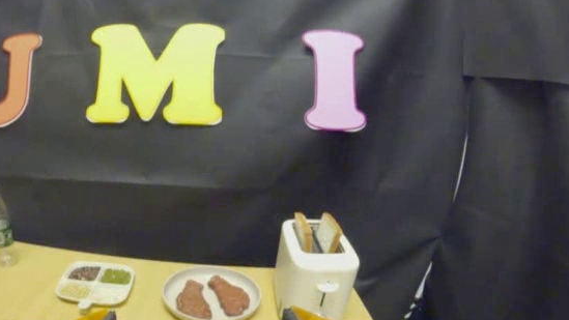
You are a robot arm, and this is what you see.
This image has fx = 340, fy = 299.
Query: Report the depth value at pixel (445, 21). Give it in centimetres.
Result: 93.2 cm.
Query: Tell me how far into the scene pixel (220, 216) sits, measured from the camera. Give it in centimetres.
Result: 84.5 cm.
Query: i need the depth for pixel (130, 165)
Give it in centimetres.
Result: 78.1 cm.
